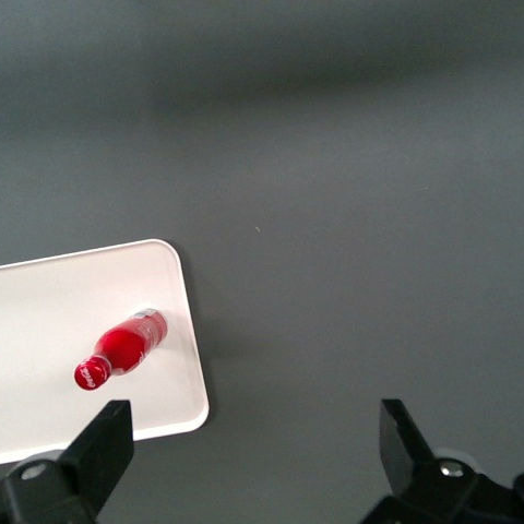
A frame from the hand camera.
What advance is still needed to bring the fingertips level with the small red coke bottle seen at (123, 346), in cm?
28.0
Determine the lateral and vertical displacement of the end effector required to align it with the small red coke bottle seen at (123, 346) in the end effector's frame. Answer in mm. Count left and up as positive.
[+154, -72]
